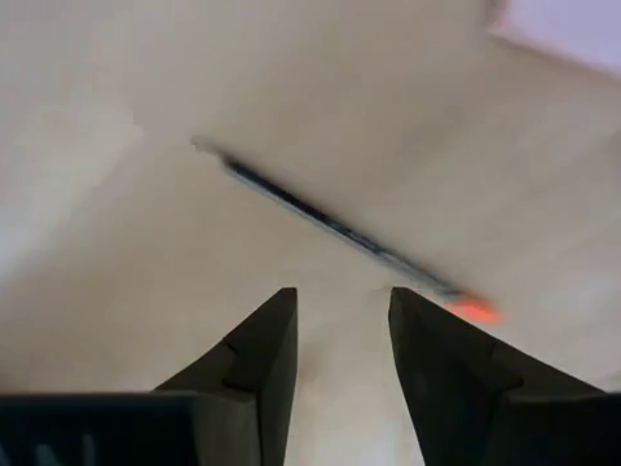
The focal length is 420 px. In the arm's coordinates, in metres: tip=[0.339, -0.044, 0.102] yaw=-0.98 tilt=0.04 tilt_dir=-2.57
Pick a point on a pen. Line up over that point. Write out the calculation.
Pen: at (338, 233)
Where the gripper would land: (323, 190)
Offset right in the picture ~ 0.008 m
Offset up in the picture ~ -0.022 m
Picture right, in the arm's axes = (cos(yaw), sin(yaw)) = (cos(-0.98), sin(-0.98)) = (0.557, -0.830)
Picture up, in the arm's axes = (-sin(yaw), cos(yaw)) = (0.830, 0.557)
Move = offset right * picture right + offset up * picture up = 0.008 * (0.557, -0.830) + (-0.022) * (0.830, 0.557) = (-0.014, -0.019) m
Goal = tip + move = (0.339, -0.044) + (-0.014, -0.019) = (0.325, -0.063) m
Distance to move = sqrt((-0.014)**2 + (-0.019)**2) = 0.024 m
Lined up before moving (within 0.02 m)? 0.024 >= 0.02, so no
